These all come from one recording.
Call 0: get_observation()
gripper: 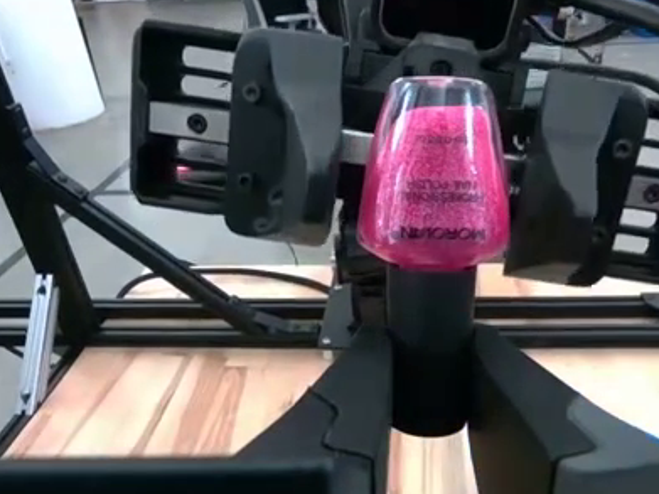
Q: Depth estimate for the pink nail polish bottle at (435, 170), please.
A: It's roughly 8.6 cm from the lens.
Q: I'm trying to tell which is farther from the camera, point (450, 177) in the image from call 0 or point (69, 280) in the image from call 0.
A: Farther: point (69, 280) in the image from call 0
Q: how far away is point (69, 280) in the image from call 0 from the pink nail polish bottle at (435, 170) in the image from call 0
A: 64.5 cm or so.
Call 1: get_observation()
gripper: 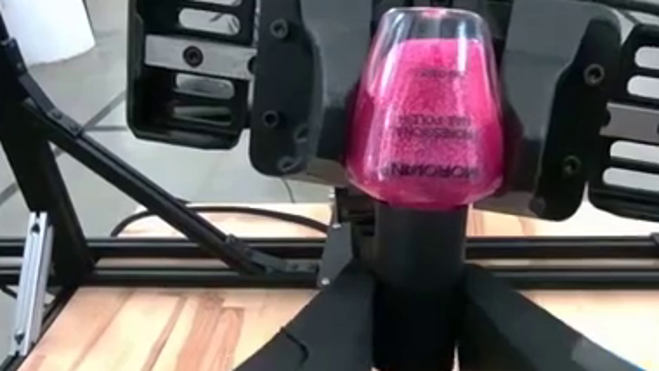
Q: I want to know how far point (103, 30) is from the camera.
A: It's roughly 472.4 cm from the lens.
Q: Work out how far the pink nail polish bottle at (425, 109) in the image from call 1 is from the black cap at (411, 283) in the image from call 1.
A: It's about 2.8 cm.
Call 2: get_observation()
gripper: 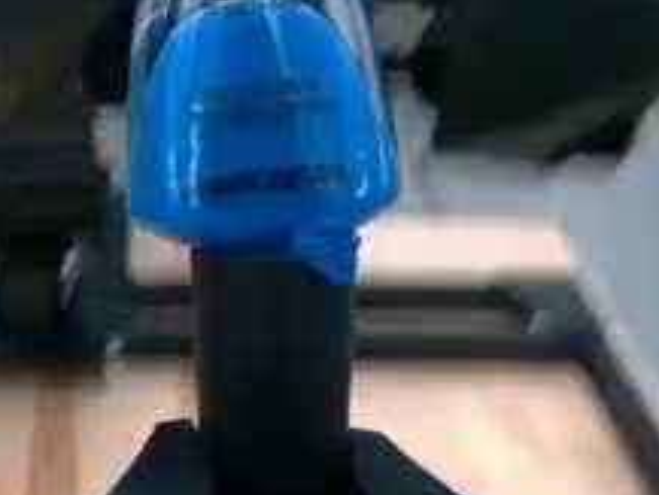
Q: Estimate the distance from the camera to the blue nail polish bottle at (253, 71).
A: 8.3 cm, roughly.
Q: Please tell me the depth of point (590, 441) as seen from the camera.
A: The camera is 61.6 cm from point (590, 441).
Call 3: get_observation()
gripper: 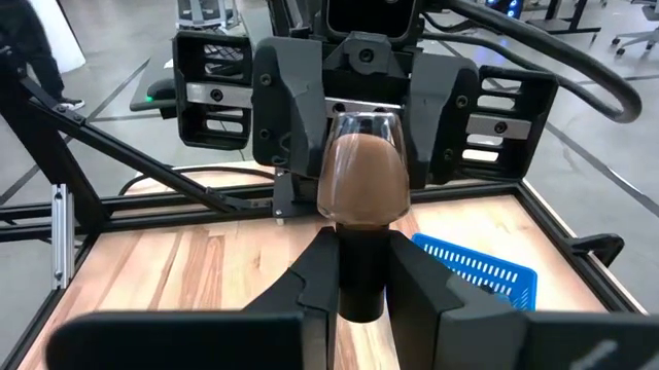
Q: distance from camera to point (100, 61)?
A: The depth is 376.8 cm.
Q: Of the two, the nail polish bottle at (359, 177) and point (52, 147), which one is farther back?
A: That's point (52, 147).
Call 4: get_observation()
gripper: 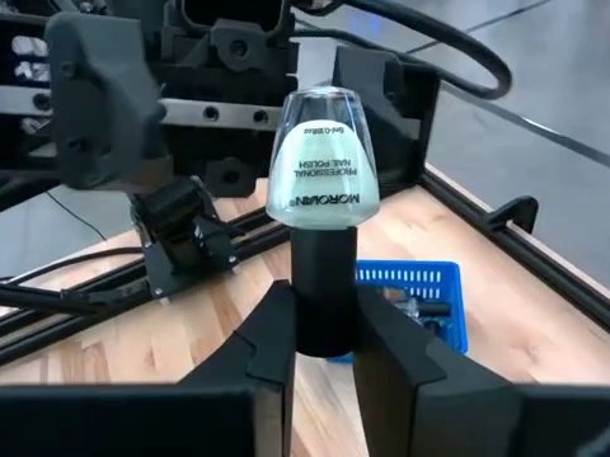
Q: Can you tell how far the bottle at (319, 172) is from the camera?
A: The depth is 8.5 cm.
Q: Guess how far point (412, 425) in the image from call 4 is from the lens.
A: About 6.2 cm from the camera.
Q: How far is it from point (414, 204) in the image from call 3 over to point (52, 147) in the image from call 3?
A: Around 55.2 cm.
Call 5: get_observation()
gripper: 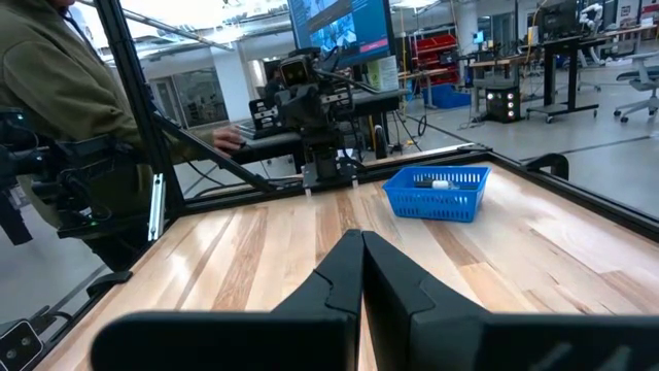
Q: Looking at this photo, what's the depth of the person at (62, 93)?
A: 69.3 cm.
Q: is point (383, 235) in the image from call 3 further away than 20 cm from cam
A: no
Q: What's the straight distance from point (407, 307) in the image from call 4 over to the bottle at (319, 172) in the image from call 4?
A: The distance is about 38.4 cm.
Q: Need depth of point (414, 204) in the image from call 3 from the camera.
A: Approximately 58.0 cm.
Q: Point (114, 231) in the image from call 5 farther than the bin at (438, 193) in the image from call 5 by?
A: About 26.4 cm.
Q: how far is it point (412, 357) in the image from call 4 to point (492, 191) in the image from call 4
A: It's about 202.8 cm.
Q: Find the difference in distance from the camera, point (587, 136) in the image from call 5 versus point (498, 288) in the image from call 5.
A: by 310.0 cm
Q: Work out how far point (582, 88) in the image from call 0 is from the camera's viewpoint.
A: About 13.5 cm.
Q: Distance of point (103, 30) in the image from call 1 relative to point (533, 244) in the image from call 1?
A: My estimate is 478.3 cm.
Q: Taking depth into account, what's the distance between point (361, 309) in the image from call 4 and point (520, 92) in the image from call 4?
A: Estimated: 285.0 cm.
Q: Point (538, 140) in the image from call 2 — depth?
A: Estimated at 16.8 cm.
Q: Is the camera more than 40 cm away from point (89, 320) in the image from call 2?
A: yes
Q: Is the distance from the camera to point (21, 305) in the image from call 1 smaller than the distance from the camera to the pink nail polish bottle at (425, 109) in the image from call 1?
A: no
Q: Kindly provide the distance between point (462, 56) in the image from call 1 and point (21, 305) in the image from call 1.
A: ~65.6 cm
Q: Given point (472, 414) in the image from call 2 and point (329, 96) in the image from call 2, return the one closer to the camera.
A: Point (329, 96) in the image from call 2 is closer.
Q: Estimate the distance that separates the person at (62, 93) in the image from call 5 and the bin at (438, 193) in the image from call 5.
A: Looks like 77.9 cm.
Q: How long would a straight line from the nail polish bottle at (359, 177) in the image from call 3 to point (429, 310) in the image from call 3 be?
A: ~3.8 cm
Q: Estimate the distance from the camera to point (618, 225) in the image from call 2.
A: Its depth is about 261.1 cm.
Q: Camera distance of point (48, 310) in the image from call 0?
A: About 64.0 cm from the camera.
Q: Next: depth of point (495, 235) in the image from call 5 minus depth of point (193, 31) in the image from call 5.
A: I'd say -408.8 cm.
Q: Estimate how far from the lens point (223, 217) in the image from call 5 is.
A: Maybe 70.8 cm.
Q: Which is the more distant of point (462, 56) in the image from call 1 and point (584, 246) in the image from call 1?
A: It's point (584, 246) in the image from call 1.
